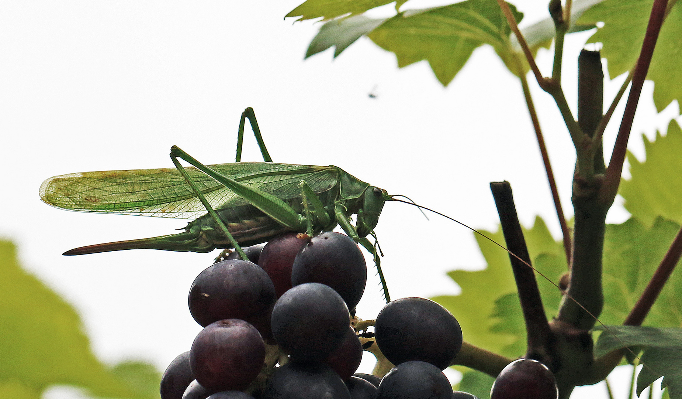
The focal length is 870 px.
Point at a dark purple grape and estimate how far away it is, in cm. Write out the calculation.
Pixel: (418, 332)
Opposite edges: (376, 322), (461, 342)
Size in pixels = √((461 − 376)² + (342 − 322)²) = 87 px
Actual size ≈ 1.6 cm
Distance = focal length × actual size ÷ size in pixels = 870 × 1.6 ÷ 87 = 16.0 cm
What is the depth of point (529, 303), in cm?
18.0
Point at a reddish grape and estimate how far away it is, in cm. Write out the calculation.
Pixel: (230, 292)
Opposite edges: (188, 302), (271, 281)
Size in pixels = √((271 − 188)² + (302 − 281)²) = 86 px
Actual size ≈ 1.5 cm
Distance = focal length × actual size ÷ size in pixels = 870 × 1.5 ÷ 86 = 15.2 cm
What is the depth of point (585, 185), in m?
0.19
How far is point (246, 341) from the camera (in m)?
0.15
